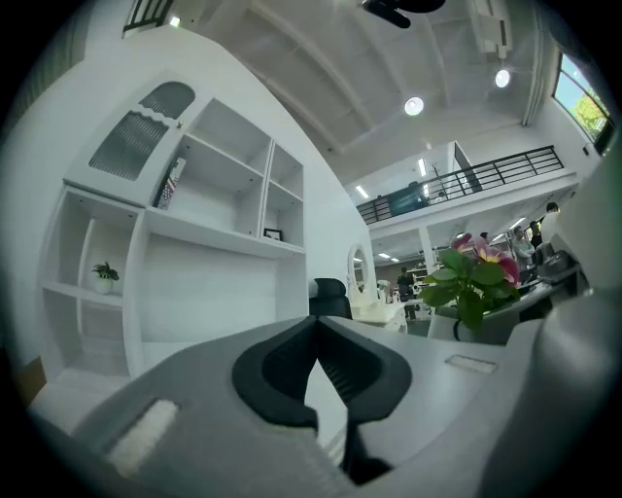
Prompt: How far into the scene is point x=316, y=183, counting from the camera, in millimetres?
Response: 1493 millimetres

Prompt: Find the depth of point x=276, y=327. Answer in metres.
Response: 0.084 metres

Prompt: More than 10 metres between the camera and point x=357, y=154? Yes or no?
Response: no

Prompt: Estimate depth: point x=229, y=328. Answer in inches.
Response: 24.7 inches

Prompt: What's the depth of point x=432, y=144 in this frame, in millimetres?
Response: 3253 millimetres

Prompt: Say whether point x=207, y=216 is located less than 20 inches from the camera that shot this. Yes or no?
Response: no

